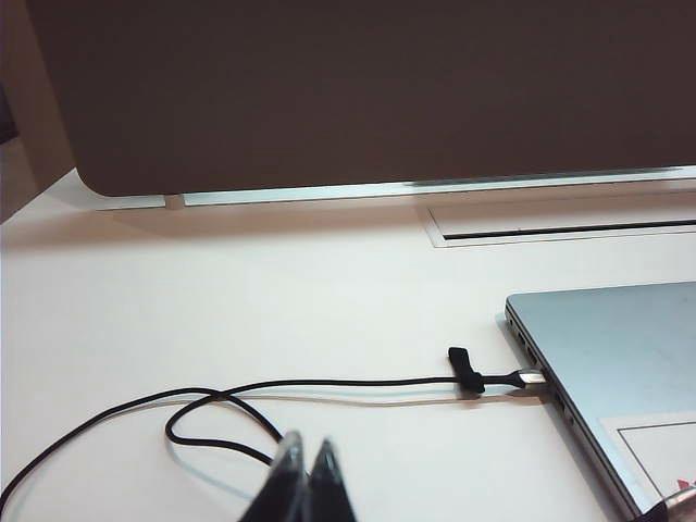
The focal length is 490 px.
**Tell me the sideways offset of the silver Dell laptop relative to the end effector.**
7.0 inches right.

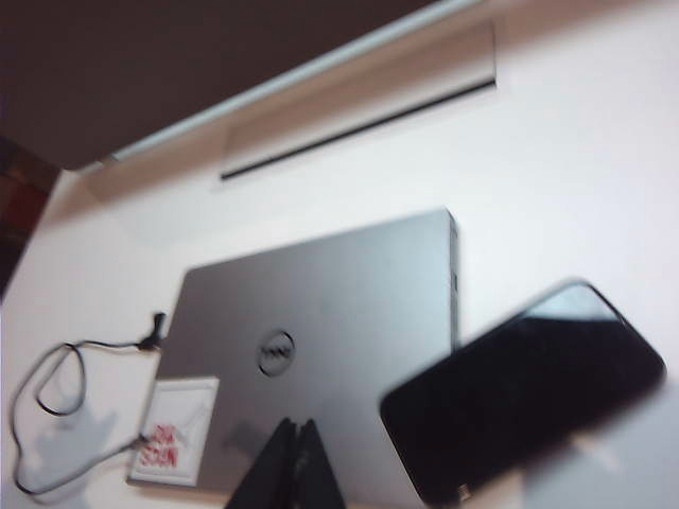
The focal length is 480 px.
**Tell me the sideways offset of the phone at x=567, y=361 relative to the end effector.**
5.5 inches right.

